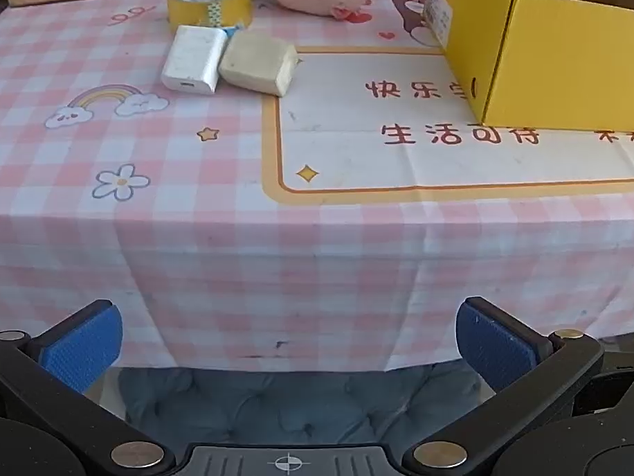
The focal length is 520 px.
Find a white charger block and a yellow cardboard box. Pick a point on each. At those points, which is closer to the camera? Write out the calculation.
White charger block: at (194, 55), depth ≈ 40.7 cm
Yellow cardboard box: at (552, 32), depth ≈ 33.6 cm
Comparison: 33.6 < 40.7
Answer: yellow cardboard box
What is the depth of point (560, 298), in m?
0.380
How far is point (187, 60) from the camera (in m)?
0.407
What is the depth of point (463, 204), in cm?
33.2
